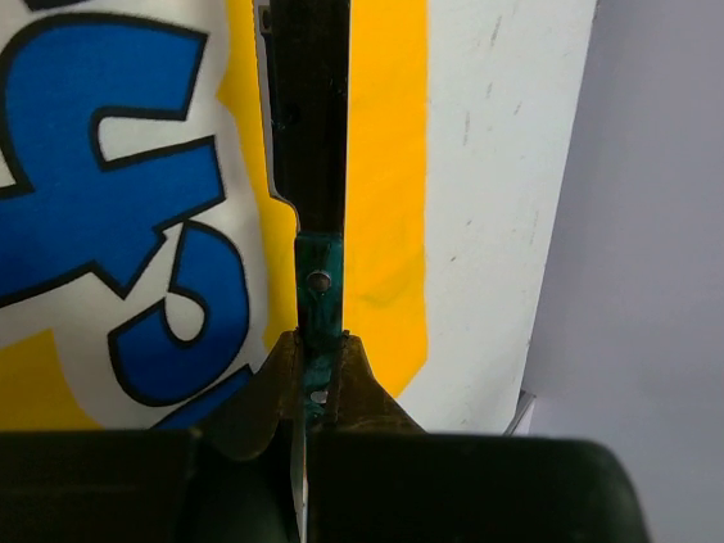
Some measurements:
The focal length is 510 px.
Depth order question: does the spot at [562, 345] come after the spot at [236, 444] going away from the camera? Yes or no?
yes
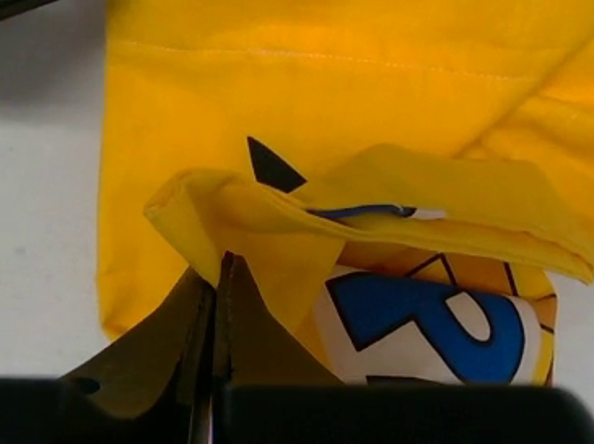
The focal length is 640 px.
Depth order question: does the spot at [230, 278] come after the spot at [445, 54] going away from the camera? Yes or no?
no
